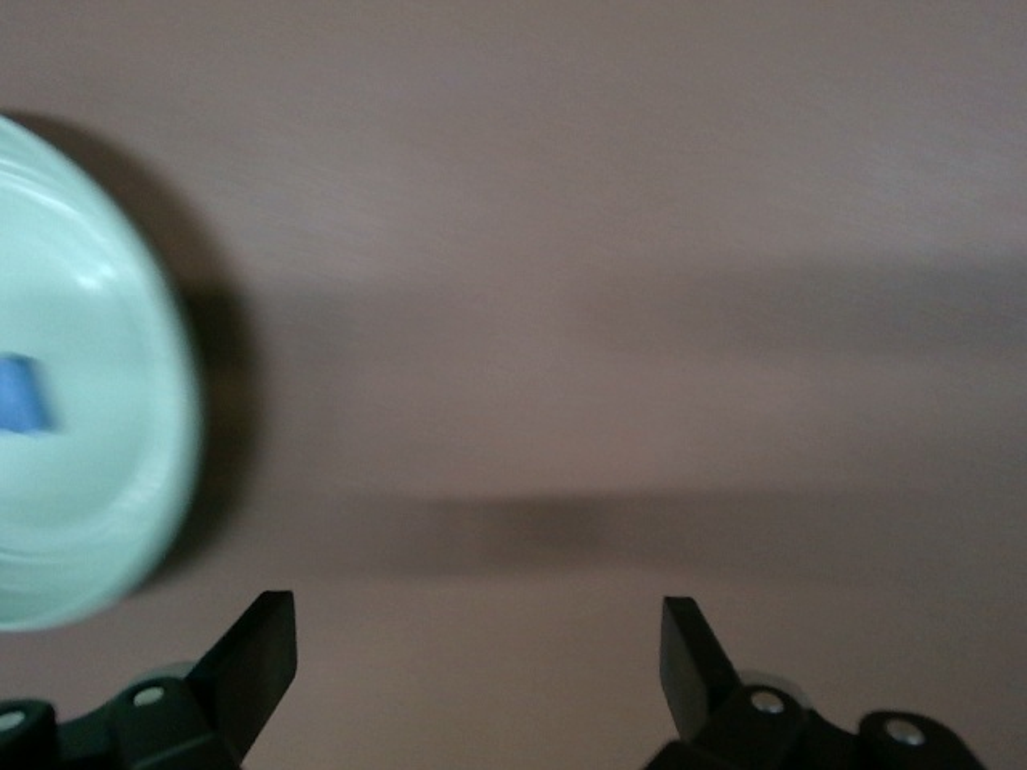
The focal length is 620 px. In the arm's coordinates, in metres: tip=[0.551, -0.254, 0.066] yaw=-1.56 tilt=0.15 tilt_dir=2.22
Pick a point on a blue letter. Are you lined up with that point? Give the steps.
Blue letter: at (20, 397)
Going straight down, the gripper lands at: (514, 523)
Gap right in the image ≈ -0.191 m
Gap up in the image ≈ 0.049 m
Image right, in the arm's axes = (cos(yaw), sin(yaw)) = (cos(-1.56), sin(-1.56)) = (0.011, -1.000)
Image up, in the arm's axes = (-sin(yaw), cos(yaw)) = (1.000, 0.011)
Move = gap right × image right + gap up × image up = -0.191 × (0.011, -1.000) + 0.049 × (1.000, 0.011) = (0.047, 0.192) m
New position = tip + move = (0.551, -0.254) + (0.047, 0.192) = (0.598, -0.062) m
Distance to move = √(0.047² + 0.192²) = 0.198 m
Lined up (within 0.02 m)? 0.198 ≥ 0.02, so no
